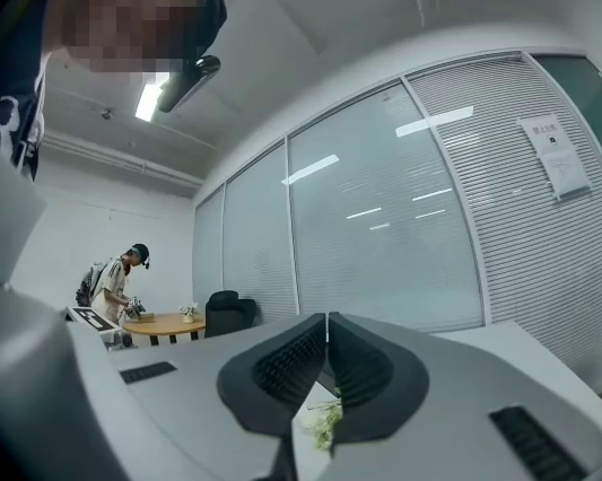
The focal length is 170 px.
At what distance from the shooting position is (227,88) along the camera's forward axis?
6.513 feet

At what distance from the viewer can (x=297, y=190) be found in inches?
52.00

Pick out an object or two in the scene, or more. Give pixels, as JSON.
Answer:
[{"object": "distant round table", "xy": [169, 328]}]

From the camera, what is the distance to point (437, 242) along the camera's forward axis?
26.97 inches

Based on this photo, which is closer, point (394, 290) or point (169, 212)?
point (394, 290)

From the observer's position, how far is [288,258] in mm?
1293

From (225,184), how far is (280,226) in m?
1.321

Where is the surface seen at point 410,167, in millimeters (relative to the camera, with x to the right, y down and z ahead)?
(613, -416, 799)

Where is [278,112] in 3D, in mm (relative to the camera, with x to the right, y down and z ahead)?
(-308, -1495, 1729)

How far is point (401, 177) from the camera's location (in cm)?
82.9

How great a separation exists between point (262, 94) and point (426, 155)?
2515 mm

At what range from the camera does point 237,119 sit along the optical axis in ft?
8.024

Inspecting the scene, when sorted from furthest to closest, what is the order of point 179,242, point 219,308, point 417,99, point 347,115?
point 179,242 > point 219,308 > point 347,115 > point 417,99

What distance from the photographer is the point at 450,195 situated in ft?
2.158

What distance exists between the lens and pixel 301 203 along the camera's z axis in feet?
4.195

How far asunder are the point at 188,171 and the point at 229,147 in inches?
38.38

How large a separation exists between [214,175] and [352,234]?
255.0 centimetres

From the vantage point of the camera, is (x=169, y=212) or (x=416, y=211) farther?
(x=169, y=212)
